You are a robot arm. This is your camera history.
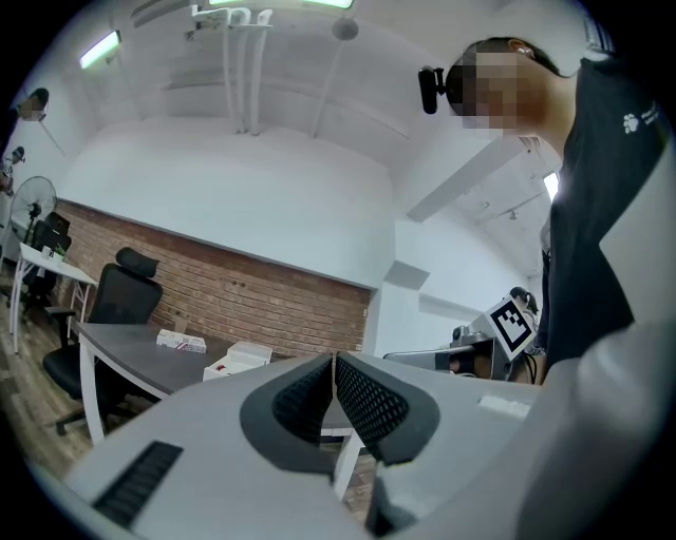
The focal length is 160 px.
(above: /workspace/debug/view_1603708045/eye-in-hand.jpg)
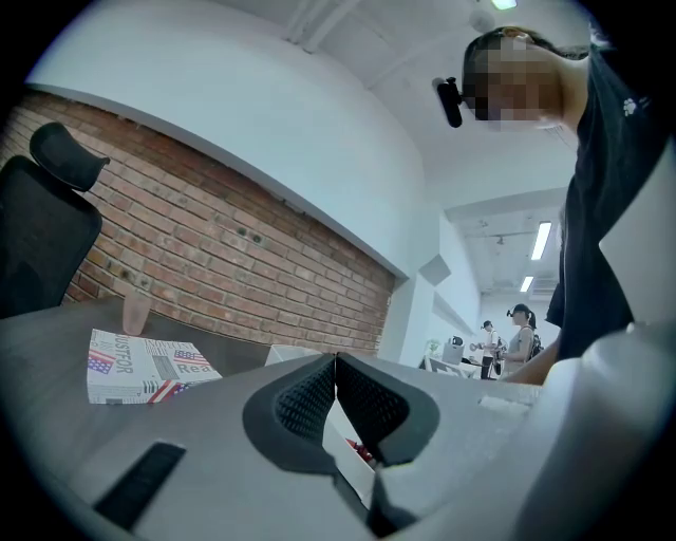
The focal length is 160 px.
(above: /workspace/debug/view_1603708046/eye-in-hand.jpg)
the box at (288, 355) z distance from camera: 1.4 ft
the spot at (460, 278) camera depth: 7.5 ft
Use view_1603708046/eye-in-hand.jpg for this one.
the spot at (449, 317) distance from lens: 7.6 ft
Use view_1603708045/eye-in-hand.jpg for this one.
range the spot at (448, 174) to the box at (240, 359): 5.8 ft
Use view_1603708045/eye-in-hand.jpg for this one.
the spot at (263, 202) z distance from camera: 4.1 ft
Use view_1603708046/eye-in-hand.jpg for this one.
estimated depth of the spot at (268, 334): 2.3 ft
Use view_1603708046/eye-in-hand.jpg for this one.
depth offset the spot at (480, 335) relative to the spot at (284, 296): 8.8 ft
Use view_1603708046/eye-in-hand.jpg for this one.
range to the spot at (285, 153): 2.0 ft
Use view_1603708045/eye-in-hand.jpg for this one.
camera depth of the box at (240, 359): 2.1 ft
